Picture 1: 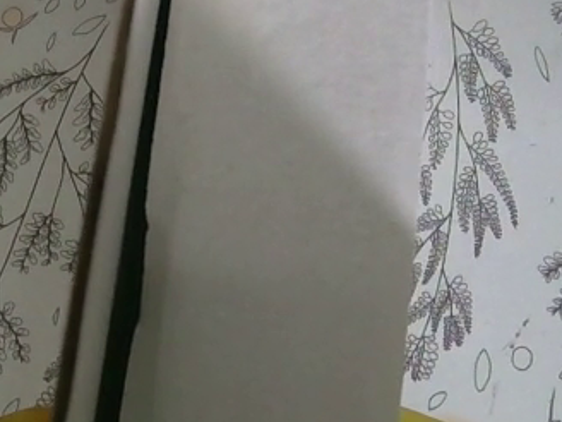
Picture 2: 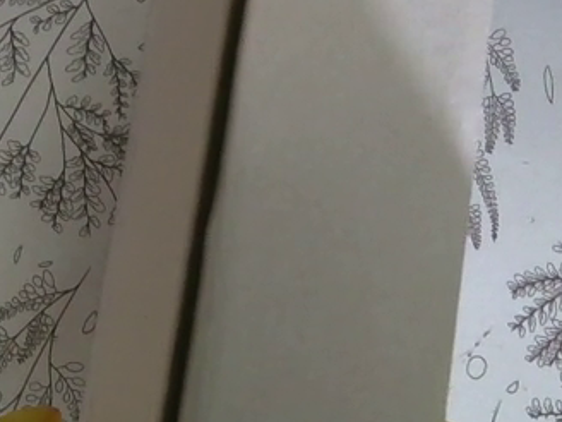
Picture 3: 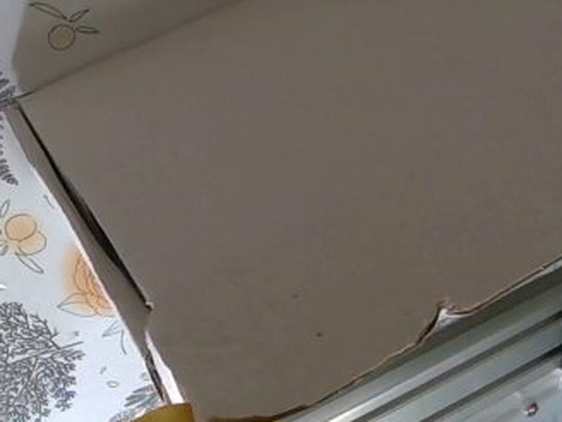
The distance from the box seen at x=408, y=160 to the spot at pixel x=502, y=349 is 31.3 cm.
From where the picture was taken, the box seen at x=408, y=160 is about 12.9 cm away.
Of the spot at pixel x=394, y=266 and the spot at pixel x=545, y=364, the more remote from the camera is the spot at pixel x=545, y=364.
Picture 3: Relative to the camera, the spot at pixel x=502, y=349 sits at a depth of 41.0 cm.
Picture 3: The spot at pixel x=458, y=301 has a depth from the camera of 10.1 cm.
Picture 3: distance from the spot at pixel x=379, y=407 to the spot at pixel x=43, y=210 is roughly 22.8 cm
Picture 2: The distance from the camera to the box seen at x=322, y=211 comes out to 5.7 cm.
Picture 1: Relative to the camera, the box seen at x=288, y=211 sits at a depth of 6.4 cm.
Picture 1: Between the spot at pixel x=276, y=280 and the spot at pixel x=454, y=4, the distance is 16.9 cm.
